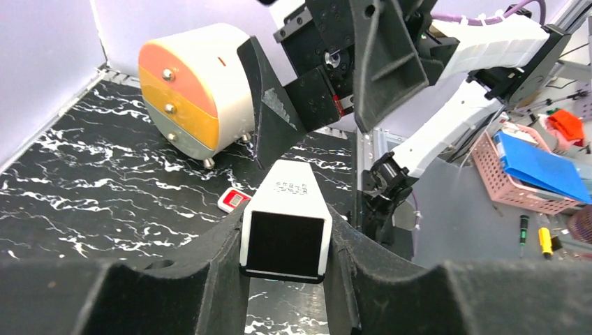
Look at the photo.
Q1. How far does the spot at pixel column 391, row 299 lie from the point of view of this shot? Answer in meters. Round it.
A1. 0.05

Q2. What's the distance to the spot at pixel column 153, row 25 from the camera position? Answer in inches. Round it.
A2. 30

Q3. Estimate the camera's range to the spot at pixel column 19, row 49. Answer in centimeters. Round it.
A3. 59

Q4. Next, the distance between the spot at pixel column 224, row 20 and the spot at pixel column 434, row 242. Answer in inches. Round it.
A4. 28

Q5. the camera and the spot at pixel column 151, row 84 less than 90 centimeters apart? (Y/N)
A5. Y

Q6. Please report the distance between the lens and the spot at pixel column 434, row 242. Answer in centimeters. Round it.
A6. 68

